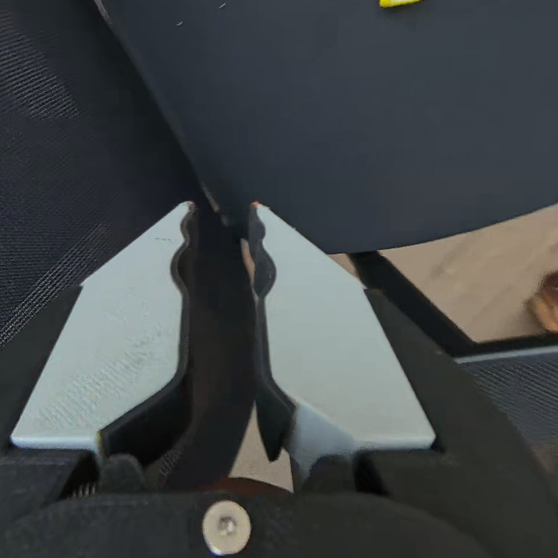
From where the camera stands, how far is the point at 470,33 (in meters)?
0.333

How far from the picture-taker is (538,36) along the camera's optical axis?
334 mm

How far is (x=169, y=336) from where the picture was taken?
0.081 meters

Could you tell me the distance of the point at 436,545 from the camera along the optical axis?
5.5cm

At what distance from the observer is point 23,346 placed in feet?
0.242

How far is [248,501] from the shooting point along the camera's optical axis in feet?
0.176

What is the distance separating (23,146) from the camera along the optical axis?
187mm

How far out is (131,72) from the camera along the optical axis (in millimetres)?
320

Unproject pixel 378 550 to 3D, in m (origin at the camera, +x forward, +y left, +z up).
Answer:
(0.053, -0.011, -0.031)

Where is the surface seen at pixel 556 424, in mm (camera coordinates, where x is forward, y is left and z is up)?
(309, -177, -93)

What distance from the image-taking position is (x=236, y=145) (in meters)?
0.396
